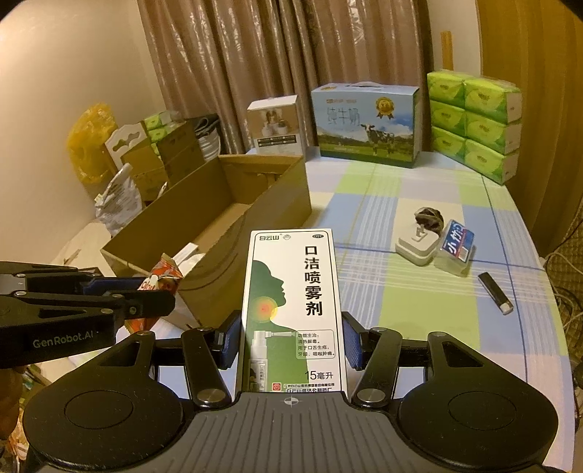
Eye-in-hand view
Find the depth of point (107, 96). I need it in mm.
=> About 1320 millimeters
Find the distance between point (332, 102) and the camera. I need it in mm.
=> About 633 millimeters
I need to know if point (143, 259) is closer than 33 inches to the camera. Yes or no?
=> Yes
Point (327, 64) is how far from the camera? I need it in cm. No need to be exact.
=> About 126 centimeters
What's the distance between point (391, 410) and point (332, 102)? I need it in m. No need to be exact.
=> About 0.73 meters
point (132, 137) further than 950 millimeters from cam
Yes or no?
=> Yes
